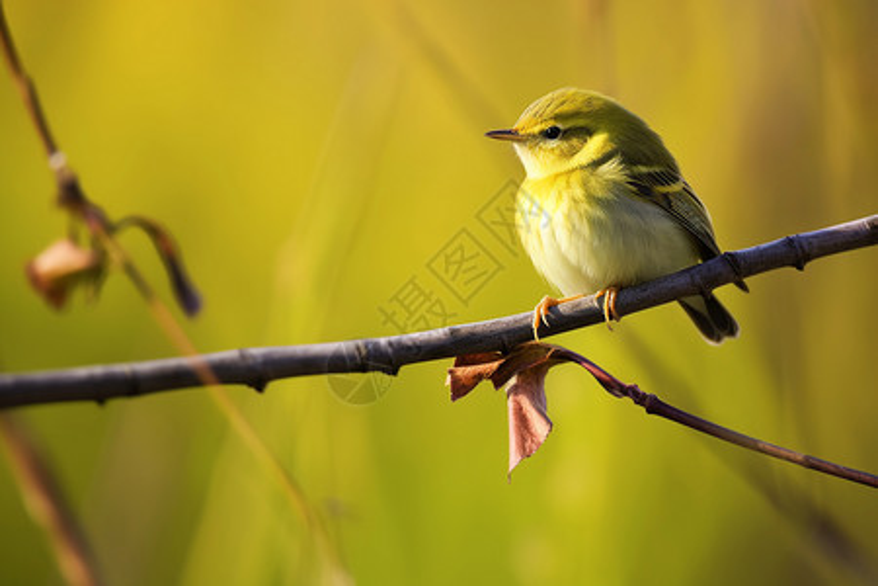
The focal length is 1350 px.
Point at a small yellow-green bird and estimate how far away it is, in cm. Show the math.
Pixel: (607, 206)
Edges: (529, 106), (718, 342)
Apparent size = √((718 − 529)² + (342 − 106)²) = 302 px
Physical size ≈ 8.7 cm
Depth = focal length × physical size / apparent size = 1350 × 8.7 / 302 = 38.9 cm
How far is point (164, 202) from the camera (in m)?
0.45
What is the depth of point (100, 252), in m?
0.24
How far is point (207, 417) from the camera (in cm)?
42.2
